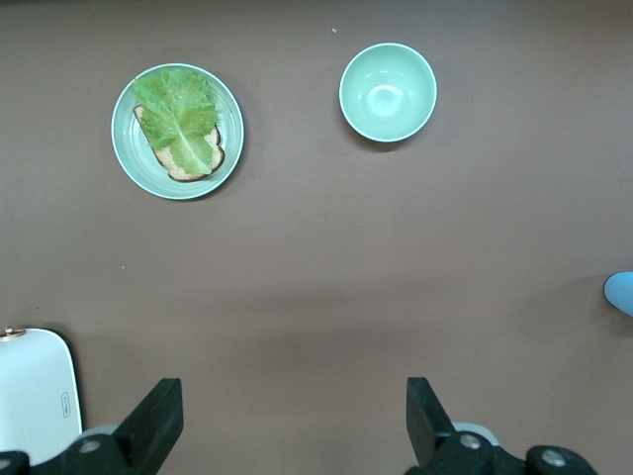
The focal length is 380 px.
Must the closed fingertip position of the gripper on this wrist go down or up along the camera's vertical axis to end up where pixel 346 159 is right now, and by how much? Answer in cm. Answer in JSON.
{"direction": "up", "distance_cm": 18.9}

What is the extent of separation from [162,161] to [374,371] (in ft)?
1.533

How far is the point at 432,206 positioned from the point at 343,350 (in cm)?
27.0

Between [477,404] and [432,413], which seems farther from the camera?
[477,404]

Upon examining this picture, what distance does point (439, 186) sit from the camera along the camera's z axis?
0.593 meters

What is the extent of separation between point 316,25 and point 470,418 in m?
0.669

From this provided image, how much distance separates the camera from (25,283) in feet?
2.040

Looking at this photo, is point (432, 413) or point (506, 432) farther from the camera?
point (506, 432)

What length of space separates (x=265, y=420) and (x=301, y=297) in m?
0.217

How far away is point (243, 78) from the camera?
58.5 centimetres

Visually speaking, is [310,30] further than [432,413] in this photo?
Yes

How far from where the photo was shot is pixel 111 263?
2.018 feet

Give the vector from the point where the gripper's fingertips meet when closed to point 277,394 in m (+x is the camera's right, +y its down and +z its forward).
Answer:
(-0.059, 0.189, 0.465)

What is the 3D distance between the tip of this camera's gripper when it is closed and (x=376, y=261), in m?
0.454

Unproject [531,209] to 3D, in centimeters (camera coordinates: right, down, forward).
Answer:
(33.0, -5.1, 59.4)

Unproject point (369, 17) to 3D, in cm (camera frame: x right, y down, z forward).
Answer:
(7.5, -33.8, 57.2)

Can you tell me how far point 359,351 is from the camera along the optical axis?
0.620 m

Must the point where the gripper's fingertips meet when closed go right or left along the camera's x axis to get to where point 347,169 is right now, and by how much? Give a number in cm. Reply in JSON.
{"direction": "right", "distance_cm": 5.4}

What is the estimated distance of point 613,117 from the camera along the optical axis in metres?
0.578

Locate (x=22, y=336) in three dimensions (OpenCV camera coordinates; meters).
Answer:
(-0.456, 0.146, 0.583)

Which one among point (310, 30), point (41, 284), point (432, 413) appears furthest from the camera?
point (41, 284)

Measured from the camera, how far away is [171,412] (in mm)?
141

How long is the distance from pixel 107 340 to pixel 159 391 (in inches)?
22.89

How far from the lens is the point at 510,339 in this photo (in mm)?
614

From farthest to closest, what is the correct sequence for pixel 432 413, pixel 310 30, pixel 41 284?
1. pixel 41 284
2. pixel 310 30
3. pixel 432 413

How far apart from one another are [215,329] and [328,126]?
0.370 m

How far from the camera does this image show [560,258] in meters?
0.600
